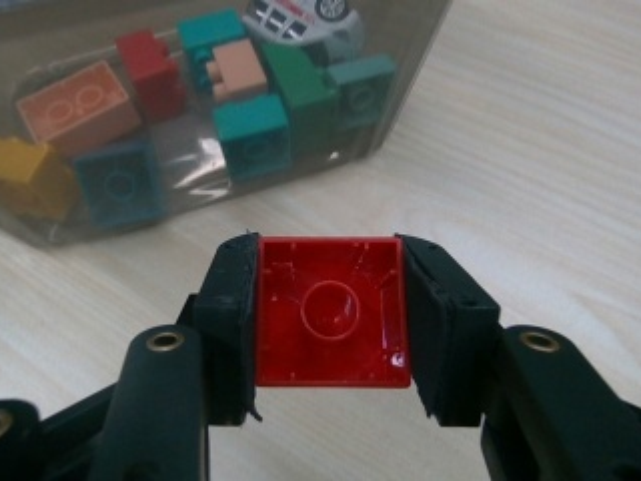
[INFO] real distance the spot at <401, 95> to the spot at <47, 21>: 0.142 m.
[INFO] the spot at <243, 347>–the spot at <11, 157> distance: 0.113 m.
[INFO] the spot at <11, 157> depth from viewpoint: 0.132 m.
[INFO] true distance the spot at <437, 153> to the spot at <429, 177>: 0.017 m.
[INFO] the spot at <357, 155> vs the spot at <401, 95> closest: The spot at <401, 95>.
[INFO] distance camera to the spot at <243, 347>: 0.074 m.
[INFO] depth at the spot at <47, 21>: 0.089 m.
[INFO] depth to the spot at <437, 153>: 0.236 m.
